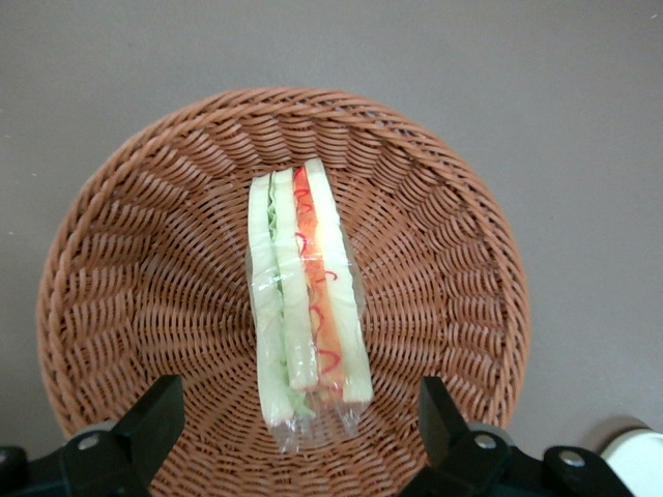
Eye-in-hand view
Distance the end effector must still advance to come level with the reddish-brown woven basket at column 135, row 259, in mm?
110 millimeters
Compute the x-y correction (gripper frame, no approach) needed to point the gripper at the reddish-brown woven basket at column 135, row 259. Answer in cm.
left: 12.0 centimeters / up: 3.1 centimeters
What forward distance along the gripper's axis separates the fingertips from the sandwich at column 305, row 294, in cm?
3.2 centimeters
